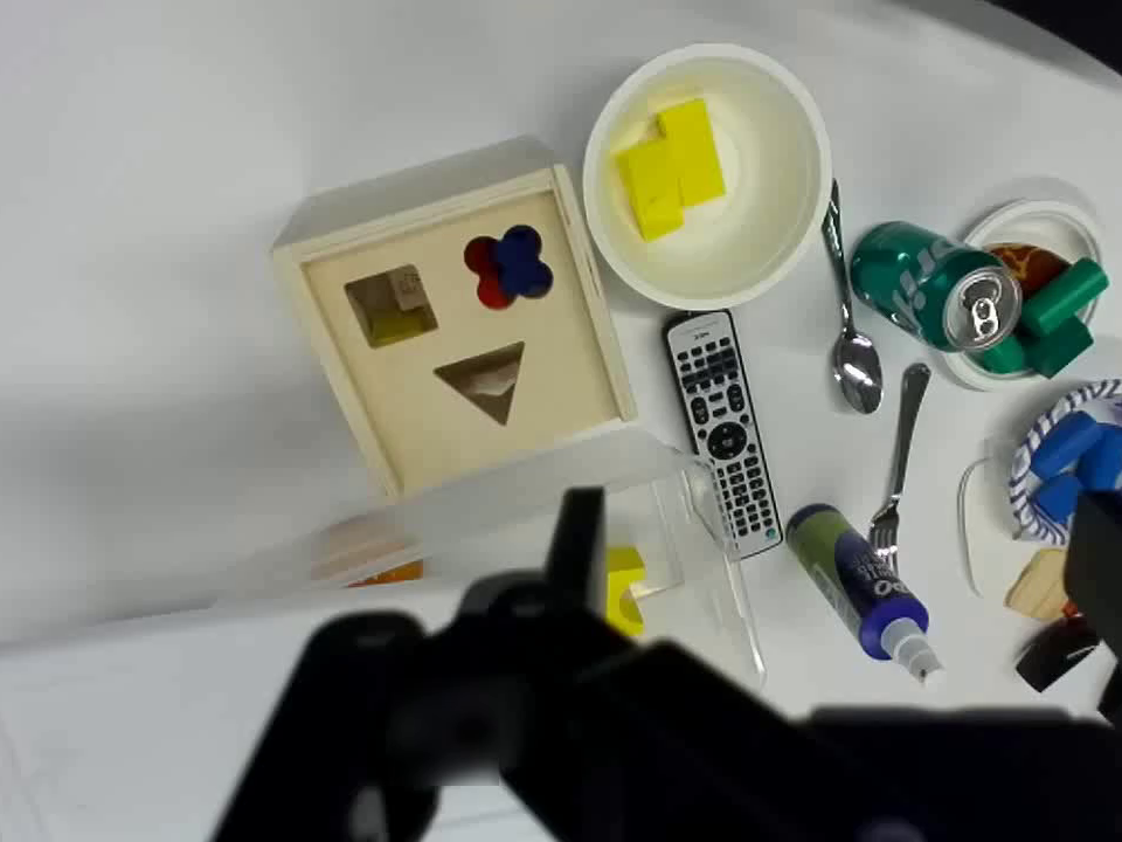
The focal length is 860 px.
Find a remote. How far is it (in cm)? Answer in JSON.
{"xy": [699, 331], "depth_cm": 58.2}
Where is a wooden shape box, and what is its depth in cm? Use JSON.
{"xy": [465, 381], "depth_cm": 44.3}
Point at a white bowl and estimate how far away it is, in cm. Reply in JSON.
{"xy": [705, 267], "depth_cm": 56.4}
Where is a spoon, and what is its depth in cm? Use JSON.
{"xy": [856, 358], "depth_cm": 63.2}
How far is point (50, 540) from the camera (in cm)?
54.5
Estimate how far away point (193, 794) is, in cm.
50.7
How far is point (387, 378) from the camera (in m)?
0.43
